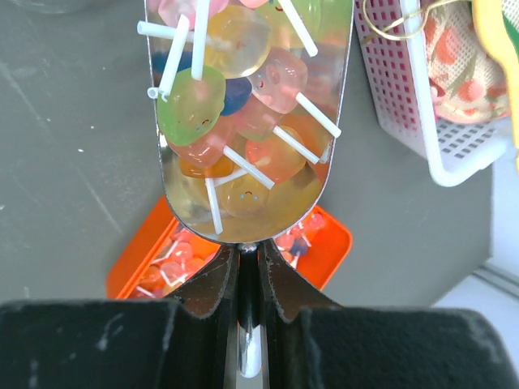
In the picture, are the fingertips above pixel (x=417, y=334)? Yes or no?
yes
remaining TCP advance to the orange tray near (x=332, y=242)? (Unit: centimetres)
approx. 11.5 cm
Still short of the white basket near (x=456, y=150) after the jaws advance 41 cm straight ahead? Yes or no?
no
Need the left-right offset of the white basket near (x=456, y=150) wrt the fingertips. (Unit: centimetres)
20.9 cm right
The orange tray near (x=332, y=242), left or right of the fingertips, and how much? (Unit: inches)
3.5 in right
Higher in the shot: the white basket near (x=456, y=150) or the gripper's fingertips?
the white basket near (x=456, y=150)
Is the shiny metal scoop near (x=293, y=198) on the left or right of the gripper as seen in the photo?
right
